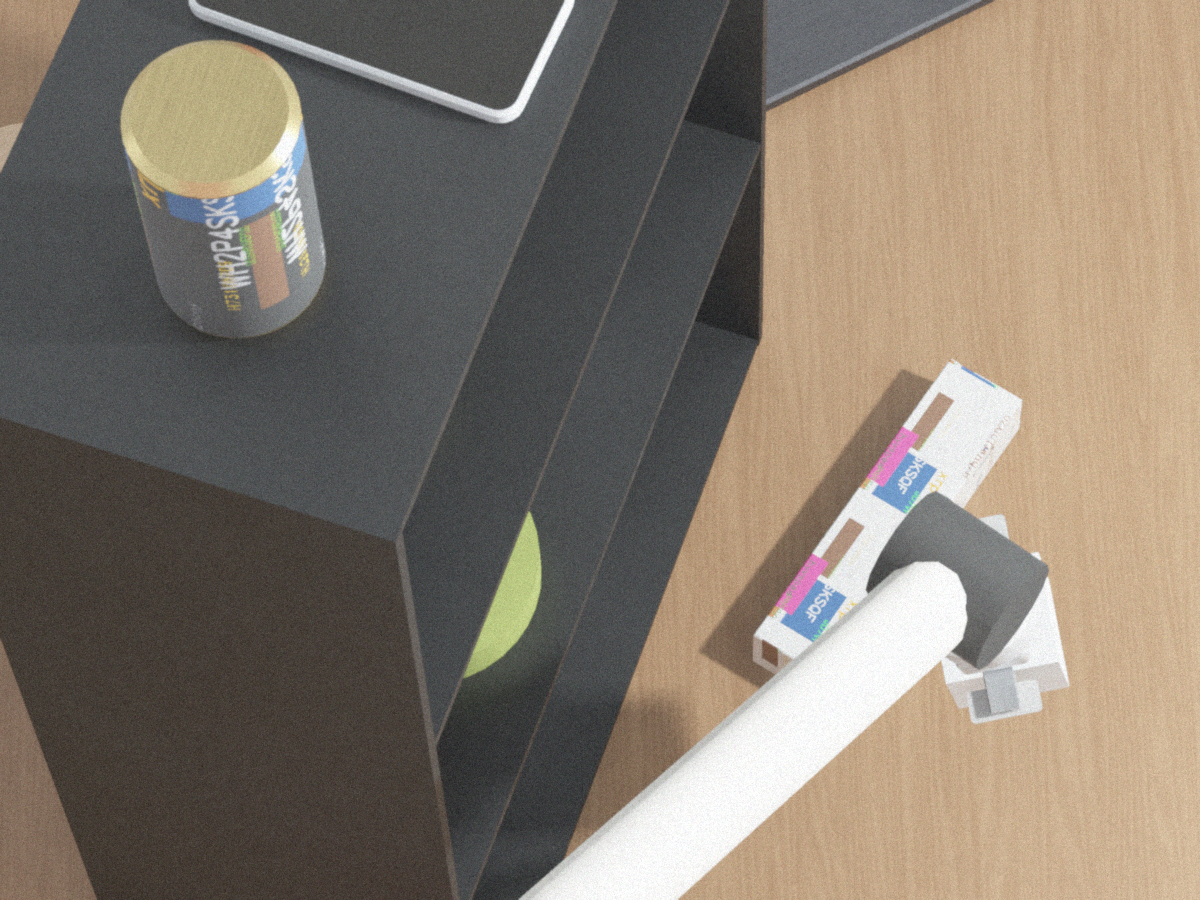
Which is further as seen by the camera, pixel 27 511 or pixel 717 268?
pixel 717 268

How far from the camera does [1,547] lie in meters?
1.896

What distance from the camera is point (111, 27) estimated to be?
6.036ft

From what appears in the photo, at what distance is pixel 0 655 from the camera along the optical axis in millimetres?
2458

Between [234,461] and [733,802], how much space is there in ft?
0.815

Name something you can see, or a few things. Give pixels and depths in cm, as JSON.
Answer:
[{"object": "can", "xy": [225, 187], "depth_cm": 167.1}]

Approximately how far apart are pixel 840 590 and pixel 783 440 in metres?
0.114

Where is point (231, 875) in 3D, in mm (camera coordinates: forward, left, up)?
(2189, 175, -202)

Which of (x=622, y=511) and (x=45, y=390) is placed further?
(x=622, y=511)

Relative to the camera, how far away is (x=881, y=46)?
8.495 ft

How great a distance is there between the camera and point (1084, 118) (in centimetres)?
257.9

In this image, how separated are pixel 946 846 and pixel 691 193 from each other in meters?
0.372

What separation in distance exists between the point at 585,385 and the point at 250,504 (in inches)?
20.56

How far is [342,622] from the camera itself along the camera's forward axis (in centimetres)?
183.6

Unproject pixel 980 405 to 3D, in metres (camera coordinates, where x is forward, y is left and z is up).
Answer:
(2.465, -0.203, 0.024)

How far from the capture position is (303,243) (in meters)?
1.740

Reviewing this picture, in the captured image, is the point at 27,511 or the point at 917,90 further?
the point at 917,90

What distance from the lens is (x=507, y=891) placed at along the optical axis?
2.387 metres
